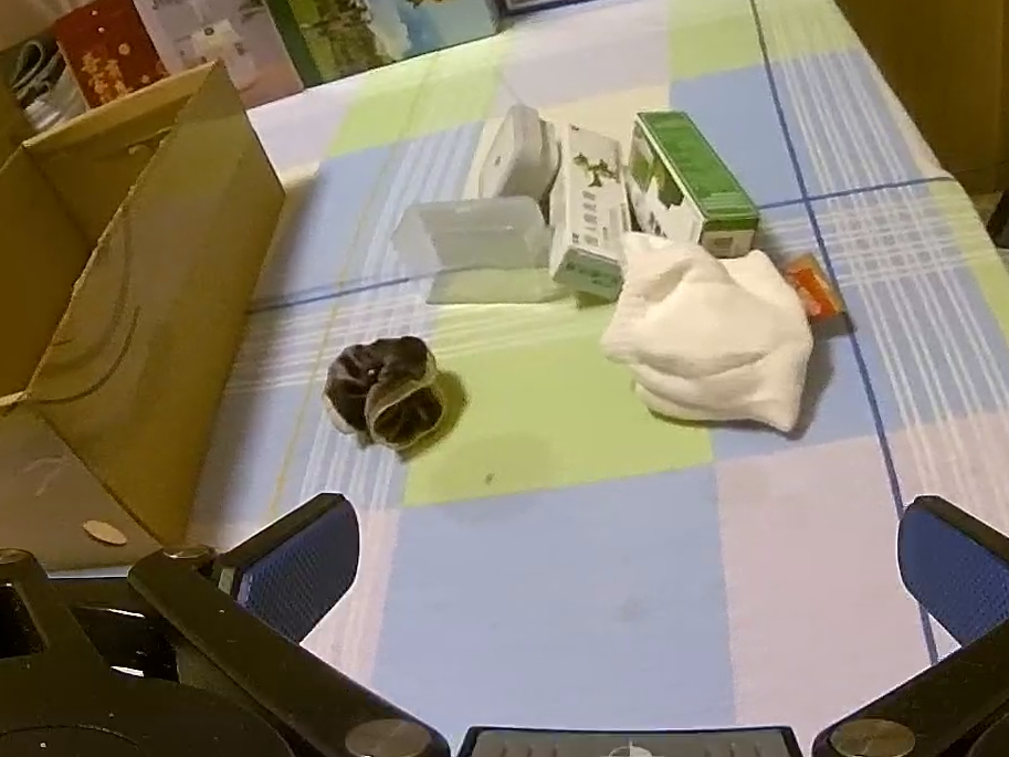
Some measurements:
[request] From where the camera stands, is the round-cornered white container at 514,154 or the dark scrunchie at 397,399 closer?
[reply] The dark scrunchie.
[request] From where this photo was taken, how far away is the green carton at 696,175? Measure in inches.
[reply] Around 16.4 in.
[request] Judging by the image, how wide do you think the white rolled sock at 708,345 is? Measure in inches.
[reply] Around 3.6 in.
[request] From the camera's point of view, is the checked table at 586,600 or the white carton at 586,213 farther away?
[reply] The white carton.
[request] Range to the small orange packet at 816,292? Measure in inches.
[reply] Around 15.5 in.
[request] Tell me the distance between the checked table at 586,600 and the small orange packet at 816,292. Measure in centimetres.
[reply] Around 18.0 cm.
